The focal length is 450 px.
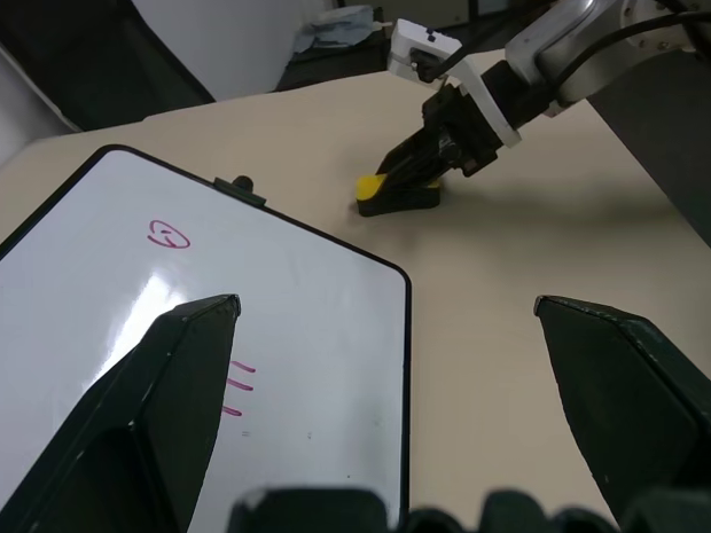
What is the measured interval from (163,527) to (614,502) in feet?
0.24

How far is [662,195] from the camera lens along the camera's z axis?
0.36 m

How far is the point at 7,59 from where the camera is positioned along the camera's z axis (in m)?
0.77

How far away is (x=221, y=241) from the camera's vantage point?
250 mm

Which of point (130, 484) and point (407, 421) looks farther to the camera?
point (407, 421)

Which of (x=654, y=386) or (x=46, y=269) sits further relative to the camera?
(x=46, y=269)

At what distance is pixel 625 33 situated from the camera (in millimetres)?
263

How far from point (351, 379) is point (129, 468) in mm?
184

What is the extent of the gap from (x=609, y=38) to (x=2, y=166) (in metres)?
0.86

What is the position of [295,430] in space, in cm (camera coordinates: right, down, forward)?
(-2.7, 7.4, 20.1)

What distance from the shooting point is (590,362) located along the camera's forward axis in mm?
81

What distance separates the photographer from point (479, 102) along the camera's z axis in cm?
30.8

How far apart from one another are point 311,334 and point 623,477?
0.600 ft

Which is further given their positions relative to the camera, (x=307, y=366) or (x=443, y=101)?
(x=443, y=101)

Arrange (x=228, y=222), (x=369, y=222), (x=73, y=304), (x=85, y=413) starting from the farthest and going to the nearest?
(x=369, y=222) > (x=228, y=222) > (x=73, y=304) > (x=85, y=413)

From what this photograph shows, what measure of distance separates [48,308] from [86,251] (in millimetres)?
34

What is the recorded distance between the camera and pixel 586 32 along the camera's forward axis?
0.28m

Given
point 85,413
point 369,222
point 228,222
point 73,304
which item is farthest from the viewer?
point 369,222

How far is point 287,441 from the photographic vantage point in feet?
0.64

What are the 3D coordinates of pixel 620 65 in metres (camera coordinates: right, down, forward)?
(0.168, -0.127, 0.285)

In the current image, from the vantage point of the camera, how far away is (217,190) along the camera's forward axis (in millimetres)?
270

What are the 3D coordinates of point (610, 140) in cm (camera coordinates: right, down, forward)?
(23.6, -11.7, 41.8)

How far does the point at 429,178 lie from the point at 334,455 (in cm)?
23.2
